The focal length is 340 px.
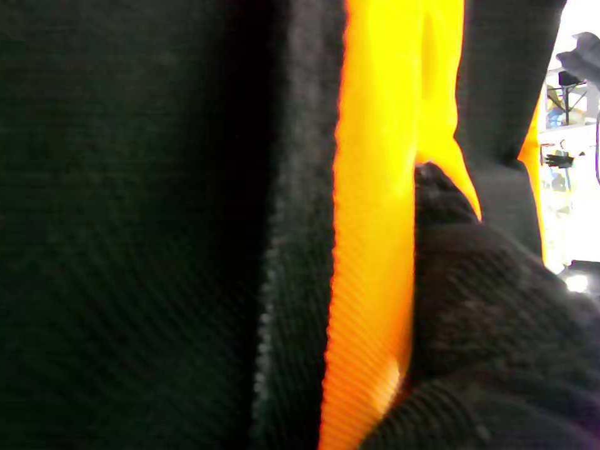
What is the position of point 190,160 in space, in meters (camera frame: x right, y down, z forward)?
(-0.024, -0.014, 0.072)

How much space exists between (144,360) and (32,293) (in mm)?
26

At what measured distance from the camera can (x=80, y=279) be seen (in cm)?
6.6

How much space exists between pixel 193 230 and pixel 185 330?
0.022 meters

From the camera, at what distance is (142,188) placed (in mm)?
70

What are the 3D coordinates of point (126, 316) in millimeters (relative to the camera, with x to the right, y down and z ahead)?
(-36, 19, 69)

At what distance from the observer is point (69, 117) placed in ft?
0.216

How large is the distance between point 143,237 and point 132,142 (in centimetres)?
2.0

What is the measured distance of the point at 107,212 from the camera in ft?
0.222

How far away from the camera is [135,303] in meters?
0.069

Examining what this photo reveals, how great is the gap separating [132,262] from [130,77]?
38 mm

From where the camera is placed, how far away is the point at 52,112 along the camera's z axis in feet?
0.213

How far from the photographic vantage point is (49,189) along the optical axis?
6.5cm

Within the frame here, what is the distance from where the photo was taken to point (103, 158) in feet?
0.222

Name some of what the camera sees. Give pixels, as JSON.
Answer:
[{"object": "orange cloth", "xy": [379, 250]}]
